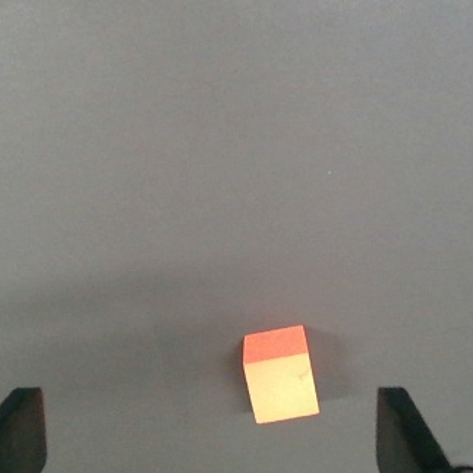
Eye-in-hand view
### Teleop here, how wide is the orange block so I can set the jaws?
6.1 cm

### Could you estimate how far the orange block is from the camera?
51.9 cm

